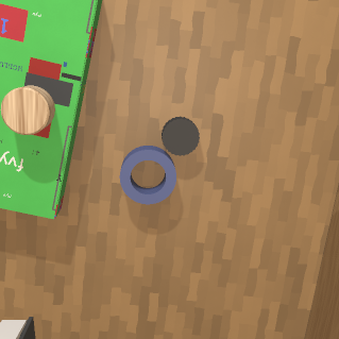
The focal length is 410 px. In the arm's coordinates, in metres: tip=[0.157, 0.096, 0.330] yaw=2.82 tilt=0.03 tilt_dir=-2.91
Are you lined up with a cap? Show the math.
Cap: pixel (179, 136)
Going straight down, the gripper lands at: (159, 124)
Offset right in the picture ≈ 0.017 m
Offset up in the picture ≈ -0.009 m
Picture right, in the arm's axes = (cos(yaw), sin(yaw)) = (cos(2.82), sin(2.82)) = (-0.949, 0.316)
Picture up, in the arm's axes = (-sin(yaw), cos(yaw)) = (-0.316, -0.949)
Move = offset right × picture right + offset up × picture up = 0.017 × (-0.949, 0.316) + (-0.009) × (-0.316, -0.949) = (-0.013, 0.014) m
New position = tip + move = (0.157, 0.096) + (-0.013, 0.014) = (0.144, 0.110) m
Length of the move = √((-0.013)² + 0.014²) = 0.019 m
Lined up (within 0.02 m)? 0.019 < 0.02, so yes
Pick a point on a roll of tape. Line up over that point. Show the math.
Roll of tape: pixel (153, 191)
Going straight down, the gripper lands at: (159, 124)
Offset right in the picture ≈ -0.007 m
Offset up in the picture ≈ -0.060 m
Picture right, in the arm's axes = (cos(yaw), sin(yaw)) = (cos(2.82), sin(2.82)) = (-0.949, 0.316)
Picture up, in the arm's axes = (-sin(yaw), cos(yaw)) = (-0.316, -0.949)
Move = offset right × picture right + offset up × picture up = -0.007 × (-0.949, 0.316) + (-0.060) × (-0.316, -0.949) = (0.026, 0.055) m
New position = tip + move = (0.157, 0.096) + (0.026, 0.055) = (0.183, 0.151) m
Length of the move = √(0.026² + 0.055²) = 0.061 m
Lined up already (within 0.02 m)? 0.061 ≥ 0.02, so no
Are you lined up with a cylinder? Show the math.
Cylinder: pixel (28, 109)
Going straight down, the gripper lands at: (159, 124)
Offset right in the picture ≈ -0.103 m
Offset up in the picture ≈ 0.022 m
Picture right, in the arm's axes = (cos(yaw), sin(yaw)) = (cos(2.82), sin(2.82)) = (-0.949, 0.316)
Picture up, in the arm's axes = (-sin(yaw), cos(yaw)) = (-0.316, -0.949)
Move = offset right × picture right + offset up × picture up = -0.103 × (-0.949, 0.316) + 0.022 × (-0.316, -0.949) = (0.091, -0.053) m
New position = tip + move = (0.157, 0.096) + (0.091, -0.053) = (0.248, 0.043) m
Length of the move = √(0.091² + (-0.053)²) = 0.105 m
Lined up (within 0.02 m)? 0.105 ≥ 0.02, so no
